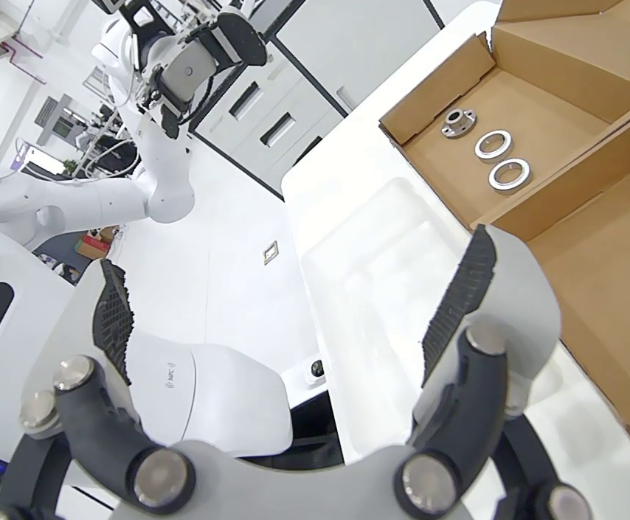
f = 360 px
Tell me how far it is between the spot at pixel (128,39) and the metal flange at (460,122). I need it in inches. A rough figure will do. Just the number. 19
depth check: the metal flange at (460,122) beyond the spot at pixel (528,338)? yes
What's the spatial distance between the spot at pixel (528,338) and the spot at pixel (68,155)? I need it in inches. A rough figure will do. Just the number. 249
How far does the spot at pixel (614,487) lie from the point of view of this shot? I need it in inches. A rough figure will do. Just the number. 11
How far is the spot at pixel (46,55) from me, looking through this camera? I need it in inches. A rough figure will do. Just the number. 187
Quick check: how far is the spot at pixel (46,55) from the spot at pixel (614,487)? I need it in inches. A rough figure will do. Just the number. 275
